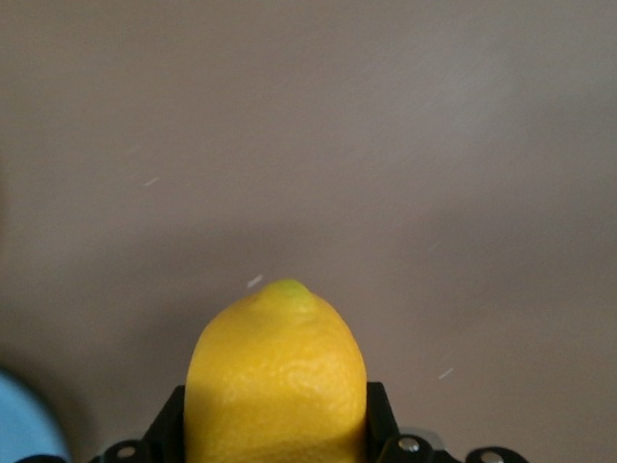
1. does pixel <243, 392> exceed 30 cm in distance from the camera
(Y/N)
N
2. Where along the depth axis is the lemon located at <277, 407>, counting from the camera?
12.0 cm
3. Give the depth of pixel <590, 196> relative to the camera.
31.9 cm
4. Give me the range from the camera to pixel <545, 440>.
34.3 cm
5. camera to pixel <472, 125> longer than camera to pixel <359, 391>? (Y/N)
Y
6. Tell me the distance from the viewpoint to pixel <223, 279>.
32.6 cm
